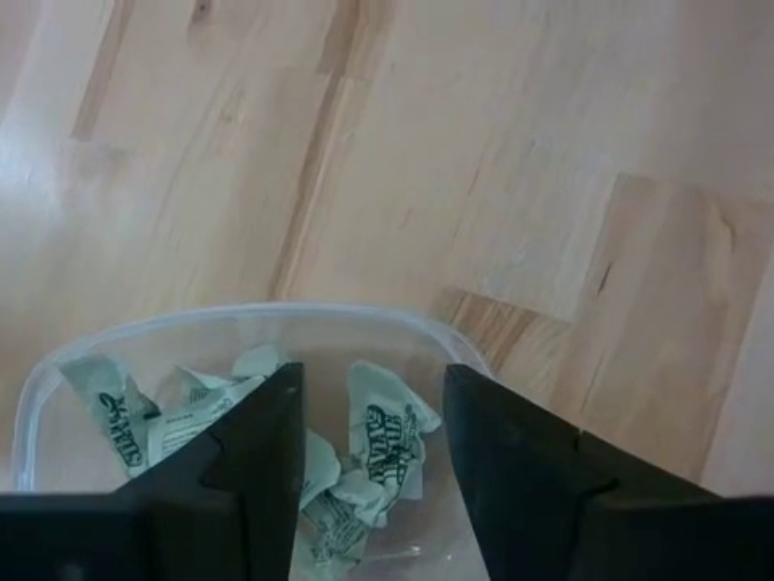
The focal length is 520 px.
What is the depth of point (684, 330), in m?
0.149
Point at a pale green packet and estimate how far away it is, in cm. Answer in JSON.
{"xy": [121, 410], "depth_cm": 17.1}
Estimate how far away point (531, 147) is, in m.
0.169
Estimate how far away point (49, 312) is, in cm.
22.4
